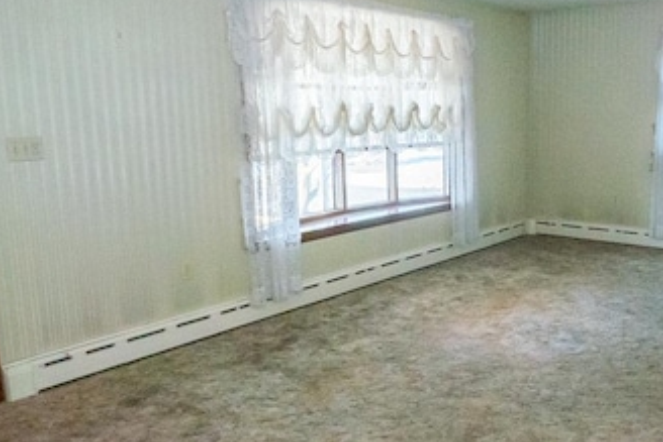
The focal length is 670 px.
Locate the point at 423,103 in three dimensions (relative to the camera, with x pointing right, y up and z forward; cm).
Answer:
(75, 94, 533)

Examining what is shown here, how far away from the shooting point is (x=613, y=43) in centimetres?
592

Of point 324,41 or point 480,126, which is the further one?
point 480,126

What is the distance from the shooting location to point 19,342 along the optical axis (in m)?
3.44

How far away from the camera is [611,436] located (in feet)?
8.47

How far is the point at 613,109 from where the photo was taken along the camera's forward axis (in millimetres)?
6020

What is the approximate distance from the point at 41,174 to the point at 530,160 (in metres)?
4.70

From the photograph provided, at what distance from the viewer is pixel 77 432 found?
9.91 feet

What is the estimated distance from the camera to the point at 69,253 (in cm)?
357

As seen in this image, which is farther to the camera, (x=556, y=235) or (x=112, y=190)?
(x=556, y=235)

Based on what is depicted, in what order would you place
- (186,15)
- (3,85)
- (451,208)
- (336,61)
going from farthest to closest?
(451,208), (336,61), (186,15), (3,85)

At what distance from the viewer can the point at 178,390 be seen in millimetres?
3393

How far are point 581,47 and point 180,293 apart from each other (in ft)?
14.3

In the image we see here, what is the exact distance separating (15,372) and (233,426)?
115 centimetres

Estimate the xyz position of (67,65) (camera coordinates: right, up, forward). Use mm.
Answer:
(-1239, 749, 3494)

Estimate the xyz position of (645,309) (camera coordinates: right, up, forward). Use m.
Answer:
(2.05, -0.58, 4.14)

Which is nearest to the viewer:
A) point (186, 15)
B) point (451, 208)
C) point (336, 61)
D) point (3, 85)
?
point (3, 85)

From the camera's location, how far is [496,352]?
360cm

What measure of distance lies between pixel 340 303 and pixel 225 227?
994 mm

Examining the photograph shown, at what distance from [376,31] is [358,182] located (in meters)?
1.14

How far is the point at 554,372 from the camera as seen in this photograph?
327cm

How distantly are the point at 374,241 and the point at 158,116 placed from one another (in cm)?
196

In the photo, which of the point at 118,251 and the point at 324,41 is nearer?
the point at 118,251
